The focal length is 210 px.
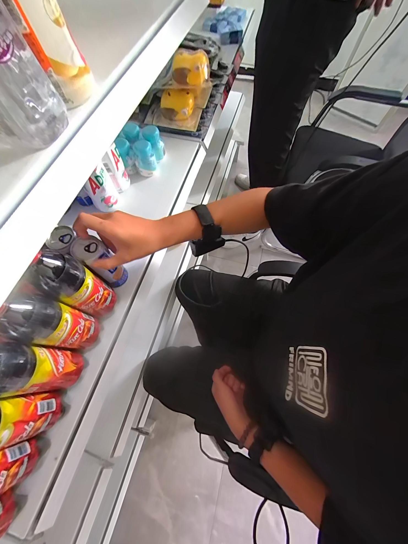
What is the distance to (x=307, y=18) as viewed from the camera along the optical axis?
0.515m

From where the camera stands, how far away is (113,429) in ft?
2.092

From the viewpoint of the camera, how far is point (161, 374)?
2.026ft

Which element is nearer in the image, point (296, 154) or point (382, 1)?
point (382, 1)

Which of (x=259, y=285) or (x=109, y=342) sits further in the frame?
(x=259, y=285)

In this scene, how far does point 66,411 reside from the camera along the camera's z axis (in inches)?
14.11

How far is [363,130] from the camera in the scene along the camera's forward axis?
1766 mm

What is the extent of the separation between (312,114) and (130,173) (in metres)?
2.105

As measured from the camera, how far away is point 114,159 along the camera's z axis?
1.626ft

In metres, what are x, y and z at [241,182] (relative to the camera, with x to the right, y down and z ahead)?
(0.272, -0.650, 1.537)

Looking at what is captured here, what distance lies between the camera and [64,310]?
0.313 m

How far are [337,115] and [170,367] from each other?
231.7 centimetres

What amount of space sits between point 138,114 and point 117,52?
18.7 centimetres

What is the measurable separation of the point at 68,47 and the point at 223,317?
570 millimetres

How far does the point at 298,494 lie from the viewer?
13.54 inches

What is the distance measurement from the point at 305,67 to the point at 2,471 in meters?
1.085

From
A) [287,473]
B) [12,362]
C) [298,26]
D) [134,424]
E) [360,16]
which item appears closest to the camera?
[12,362]

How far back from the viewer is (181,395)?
0.590 metres

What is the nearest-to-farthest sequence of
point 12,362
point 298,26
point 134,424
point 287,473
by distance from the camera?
point 12,362 < point 287,473 < point 298,26 < point 134,424

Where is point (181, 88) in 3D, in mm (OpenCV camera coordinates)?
(-61, -493, 571)

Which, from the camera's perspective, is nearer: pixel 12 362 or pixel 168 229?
pixel 12 362

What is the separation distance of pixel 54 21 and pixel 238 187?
1.504 meters

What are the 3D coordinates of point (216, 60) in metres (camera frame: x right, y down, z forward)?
(0.043, -0.711, 0.714)
